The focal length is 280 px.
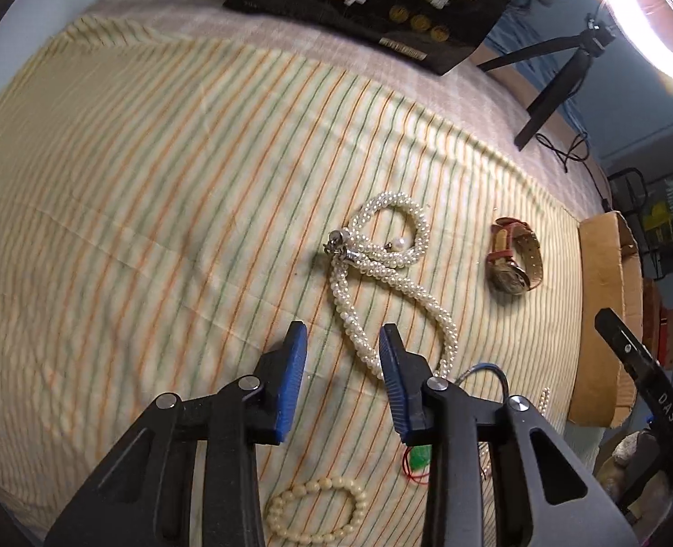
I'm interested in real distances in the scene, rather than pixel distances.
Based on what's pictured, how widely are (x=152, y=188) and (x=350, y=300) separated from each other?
12.2 cm

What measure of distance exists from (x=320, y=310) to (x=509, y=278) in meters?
0.14

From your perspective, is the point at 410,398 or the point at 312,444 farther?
the point at 312,444

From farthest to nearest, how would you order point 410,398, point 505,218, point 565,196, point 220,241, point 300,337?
point 565,196, point 505,218, point 220,241, point 300,337, point 410,398

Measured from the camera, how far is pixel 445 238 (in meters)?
0.17

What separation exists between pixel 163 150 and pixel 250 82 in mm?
72

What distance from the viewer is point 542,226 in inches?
8.71

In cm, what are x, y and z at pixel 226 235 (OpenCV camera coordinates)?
(-5.4, -1.8, 13.0)

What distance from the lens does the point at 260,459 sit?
11.9 cm

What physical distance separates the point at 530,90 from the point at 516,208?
307 mm

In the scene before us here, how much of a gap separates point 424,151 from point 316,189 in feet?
0.30

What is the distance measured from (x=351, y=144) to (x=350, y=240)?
65 mm

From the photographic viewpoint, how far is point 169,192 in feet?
0.40

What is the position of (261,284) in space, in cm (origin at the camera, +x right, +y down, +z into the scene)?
(-3.7, 0.6, 13.3)

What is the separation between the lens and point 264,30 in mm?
156

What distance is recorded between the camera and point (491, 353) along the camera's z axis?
0.572 feet

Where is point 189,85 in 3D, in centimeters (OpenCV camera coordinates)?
(-9.5, -11.8, 12.9)

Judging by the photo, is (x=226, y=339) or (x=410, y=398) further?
(x=226, y=339)

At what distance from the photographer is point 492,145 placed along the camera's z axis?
215mm

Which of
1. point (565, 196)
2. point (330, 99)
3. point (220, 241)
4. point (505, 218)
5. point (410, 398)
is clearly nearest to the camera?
point (410, 398)

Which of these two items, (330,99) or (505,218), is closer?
(330,99)

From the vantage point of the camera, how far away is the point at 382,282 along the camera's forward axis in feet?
0.51

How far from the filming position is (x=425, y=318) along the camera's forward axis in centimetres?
16.1
